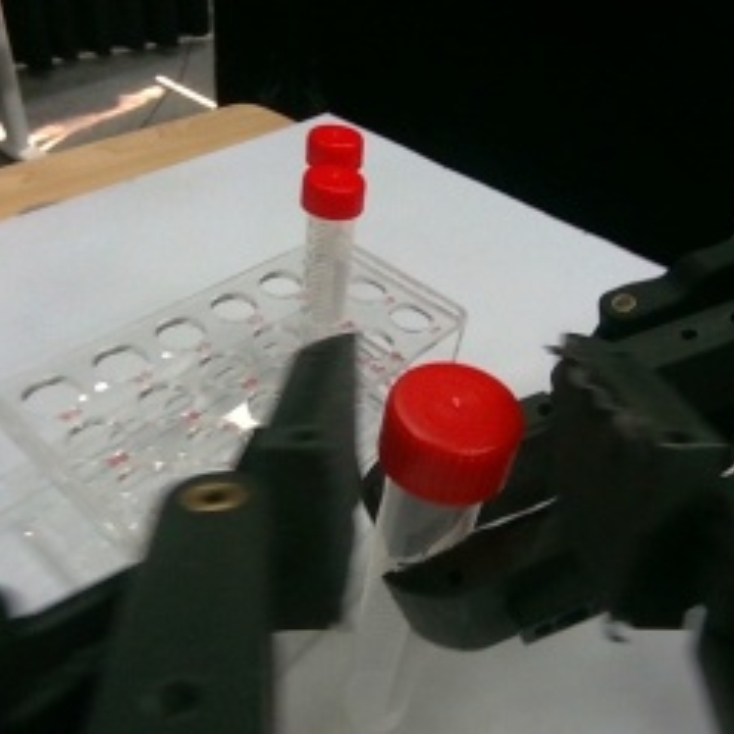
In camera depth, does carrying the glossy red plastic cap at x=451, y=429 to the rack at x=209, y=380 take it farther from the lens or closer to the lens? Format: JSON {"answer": "farther"}
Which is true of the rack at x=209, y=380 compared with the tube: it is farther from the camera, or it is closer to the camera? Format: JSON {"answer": "farther"}
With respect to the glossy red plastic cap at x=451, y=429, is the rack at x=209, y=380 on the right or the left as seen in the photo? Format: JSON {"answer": "left"}
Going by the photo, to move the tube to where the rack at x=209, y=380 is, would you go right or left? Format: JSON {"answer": "left"}
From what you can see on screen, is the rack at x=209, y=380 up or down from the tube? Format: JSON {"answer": "up"}
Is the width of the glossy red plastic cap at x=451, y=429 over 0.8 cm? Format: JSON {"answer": true}
